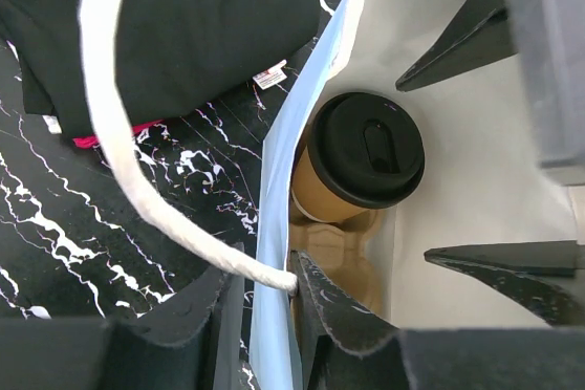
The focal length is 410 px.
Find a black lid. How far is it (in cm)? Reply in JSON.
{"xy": [365, 143], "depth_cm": 28.5}
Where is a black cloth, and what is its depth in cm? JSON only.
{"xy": [212, 17], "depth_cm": 35.4}
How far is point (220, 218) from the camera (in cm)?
38.2
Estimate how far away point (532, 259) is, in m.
0.171
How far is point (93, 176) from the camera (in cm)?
36.8
